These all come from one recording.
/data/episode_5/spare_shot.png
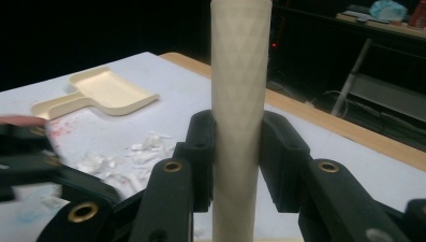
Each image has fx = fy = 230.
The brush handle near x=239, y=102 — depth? About 3.5 in.
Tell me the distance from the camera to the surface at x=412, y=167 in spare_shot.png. About 14.8 in.
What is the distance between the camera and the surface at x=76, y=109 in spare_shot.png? About 16.0 in.
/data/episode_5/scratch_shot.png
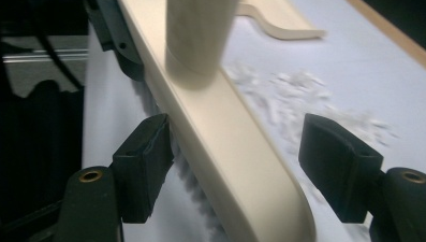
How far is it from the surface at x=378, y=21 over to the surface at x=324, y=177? About 21.6 in.
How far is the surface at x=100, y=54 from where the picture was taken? About 11.1 in.
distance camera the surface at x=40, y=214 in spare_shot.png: About 10.0 in.
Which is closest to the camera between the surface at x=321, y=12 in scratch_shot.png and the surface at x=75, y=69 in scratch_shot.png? The surface at x=321, y=12 in scratch_shot.png.
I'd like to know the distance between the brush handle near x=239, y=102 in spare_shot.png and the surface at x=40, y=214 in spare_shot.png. About 11.0 in.
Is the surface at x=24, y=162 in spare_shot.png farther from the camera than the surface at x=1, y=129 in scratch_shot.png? No.
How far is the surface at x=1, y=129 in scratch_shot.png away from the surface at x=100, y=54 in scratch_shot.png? About 5.0 in.
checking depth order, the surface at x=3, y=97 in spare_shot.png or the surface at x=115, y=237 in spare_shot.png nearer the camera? The surface at x=115, y=237 in spare_shot.png.
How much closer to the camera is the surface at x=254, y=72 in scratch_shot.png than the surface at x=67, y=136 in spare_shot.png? 2.2 in.
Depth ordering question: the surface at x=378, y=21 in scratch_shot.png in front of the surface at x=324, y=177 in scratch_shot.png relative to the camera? No.
